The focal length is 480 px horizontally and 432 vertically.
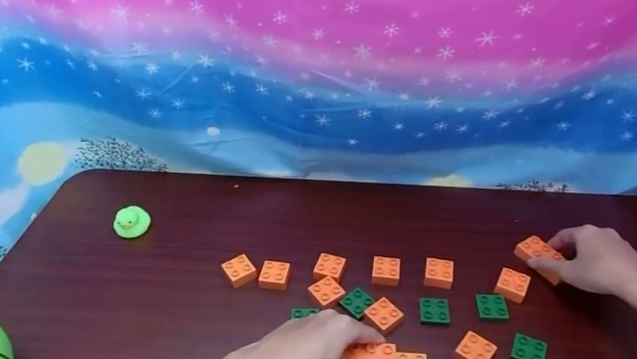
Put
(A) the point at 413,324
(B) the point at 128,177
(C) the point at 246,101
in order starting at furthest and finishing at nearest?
(B) the point at 128,177
(C) the point at 246,101
(A) the point at 413,324

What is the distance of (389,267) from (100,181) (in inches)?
18.77

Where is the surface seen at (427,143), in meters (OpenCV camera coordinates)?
(0.142, -0.052, 0.621)

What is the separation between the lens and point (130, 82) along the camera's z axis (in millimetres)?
579

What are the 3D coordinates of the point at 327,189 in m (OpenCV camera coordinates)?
(0.013, 0.015, 0.726)

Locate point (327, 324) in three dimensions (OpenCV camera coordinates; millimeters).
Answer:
(8, 145, 435)

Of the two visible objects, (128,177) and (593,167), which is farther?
(128,177)

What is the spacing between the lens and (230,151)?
26.98 inches

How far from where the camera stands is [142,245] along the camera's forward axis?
2.077ft

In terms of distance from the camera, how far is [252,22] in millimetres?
500

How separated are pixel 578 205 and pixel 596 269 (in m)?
0.240

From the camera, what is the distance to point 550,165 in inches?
26.78

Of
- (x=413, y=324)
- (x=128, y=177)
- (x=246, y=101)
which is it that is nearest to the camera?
(x=413, y=324)

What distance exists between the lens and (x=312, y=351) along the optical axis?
41.0 centimetres

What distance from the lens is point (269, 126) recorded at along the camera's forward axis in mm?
632

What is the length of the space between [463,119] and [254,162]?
0.301 meters

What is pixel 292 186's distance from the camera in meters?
0.730

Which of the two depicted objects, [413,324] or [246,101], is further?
[246,101]

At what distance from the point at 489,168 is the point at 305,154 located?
0.877 feet

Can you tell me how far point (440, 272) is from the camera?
57.3cm

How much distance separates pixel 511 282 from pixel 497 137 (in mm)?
207

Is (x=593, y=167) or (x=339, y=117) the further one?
(x=593, y=167)

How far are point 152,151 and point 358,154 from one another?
31.0cm
